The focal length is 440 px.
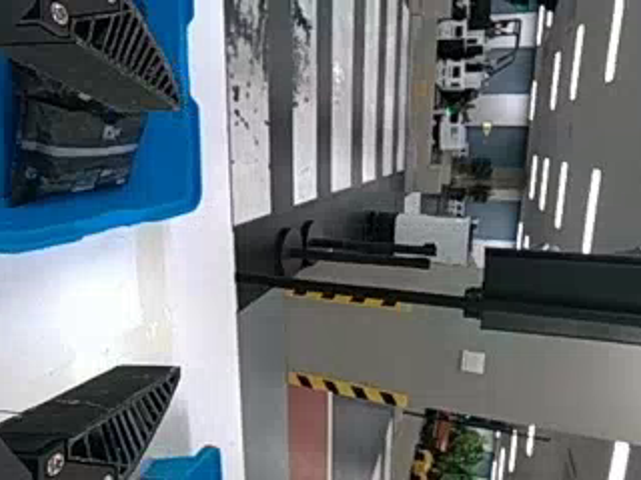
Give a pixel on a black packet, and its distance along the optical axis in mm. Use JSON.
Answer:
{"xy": [75, 151], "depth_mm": 381}

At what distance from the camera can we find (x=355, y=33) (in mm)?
3699

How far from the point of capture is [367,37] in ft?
13.305

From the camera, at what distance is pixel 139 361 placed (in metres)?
0.530

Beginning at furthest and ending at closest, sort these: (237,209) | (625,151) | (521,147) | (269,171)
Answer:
1. (521,147)
2. (625,151)
3. (269,171)
4. (237,209)

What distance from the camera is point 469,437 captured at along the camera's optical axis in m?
10.137

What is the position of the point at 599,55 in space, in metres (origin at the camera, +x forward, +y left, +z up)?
(5.904, -3.967, 2.637)

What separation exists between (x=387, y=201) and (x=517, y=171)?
27.057 feet

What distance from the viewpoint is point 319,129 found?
3.098 meters

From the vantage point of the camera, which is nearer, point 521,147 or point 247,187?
point 247,187

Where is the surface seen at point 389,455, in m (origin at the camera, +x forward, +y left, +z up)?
(6.980, -1.128, -3.506)

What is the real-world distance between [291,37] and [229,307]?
2268mm

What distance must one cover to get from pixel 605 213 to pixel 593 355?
3699 mm

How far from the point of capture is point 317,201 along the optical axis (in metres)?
3.199

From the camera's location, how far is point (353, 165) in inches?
157.61

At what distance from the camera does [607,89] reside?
5448 mm

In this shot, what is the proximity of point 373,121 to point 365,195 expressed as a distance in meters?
0.801

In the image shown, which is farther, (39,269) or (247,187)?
(247,187)
